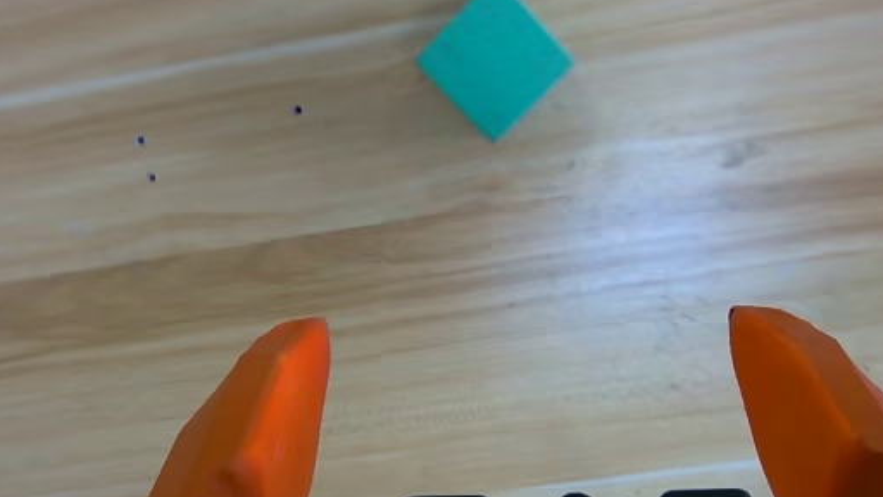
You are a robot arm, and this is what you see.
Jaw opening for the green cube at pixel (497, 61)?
approx. 4 centimeters
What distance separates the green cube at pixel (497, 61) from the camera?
approx. 23 centimeters
